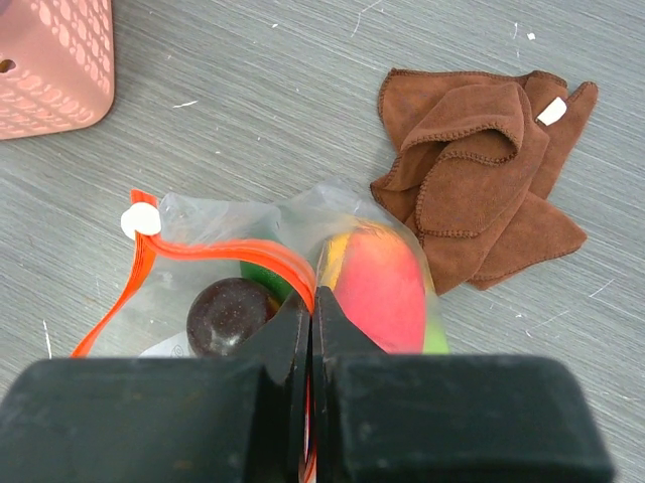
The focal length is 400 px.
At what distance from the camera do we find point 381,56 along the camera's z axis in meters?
0.399

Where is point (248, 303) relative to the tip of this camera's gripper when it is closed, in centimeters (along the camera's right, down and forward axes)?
(-4.3, 2.0, 10.9)

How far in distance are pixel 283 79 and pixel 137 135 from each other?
156 millimetres

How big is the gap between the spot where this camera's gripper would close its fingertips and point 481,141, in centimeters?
23.1

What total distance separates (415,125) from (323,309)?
311mm

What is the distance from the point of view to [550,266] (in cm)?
36.6

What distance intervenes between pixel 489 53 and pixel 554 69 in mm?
67

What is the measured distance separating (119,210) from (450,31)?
37.8 centimetres

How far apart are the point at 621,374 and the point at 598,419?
1.372 ft

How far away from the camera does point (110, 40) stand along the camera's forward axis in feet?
1.256

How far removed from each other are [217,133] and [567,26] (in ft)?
1.223

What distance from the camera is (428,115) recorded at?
0.349m

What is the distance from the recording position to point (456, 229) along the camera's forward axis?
329 mm

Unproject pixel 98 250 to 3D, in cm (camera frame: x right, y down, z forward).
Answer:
(-20.9, 0.4, 37.5)

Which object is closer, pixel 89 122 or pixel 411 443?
pixel 411 443

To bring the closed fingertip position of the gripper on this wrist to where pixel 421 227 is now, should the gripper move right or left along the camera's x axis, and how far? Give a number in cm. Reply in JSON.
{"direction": "right", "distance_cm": 9.1}

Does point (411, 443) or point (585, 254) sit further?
point (585, 254)

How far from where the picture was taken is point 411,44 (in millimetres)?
400

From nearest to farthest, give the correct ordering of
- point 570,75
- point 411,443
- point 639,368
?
point 411,443 → point 639,368 → point 570,75

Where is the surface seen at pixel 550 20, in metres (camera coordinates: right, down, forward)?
(0.240, -0.232, 0.402)

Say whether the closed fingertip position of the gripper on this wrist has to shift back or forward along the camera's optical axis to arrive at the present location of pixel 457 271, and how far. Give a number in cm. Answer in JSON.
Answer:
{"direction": "forward", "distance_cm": 17.5}

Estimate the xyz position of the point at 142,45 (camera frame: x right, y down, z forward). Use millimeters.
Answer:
(-180, -207, 405)

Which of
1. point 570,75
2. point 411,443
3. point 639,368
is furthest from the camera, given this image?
point 570,75

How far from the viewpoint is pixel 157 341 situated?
0.367 meters

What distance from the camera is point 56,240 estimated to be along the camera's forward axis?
1.236 ft

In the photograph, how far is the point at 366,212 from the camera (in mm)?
367

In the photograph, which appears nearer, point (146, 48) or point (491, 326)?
point (491, 326)
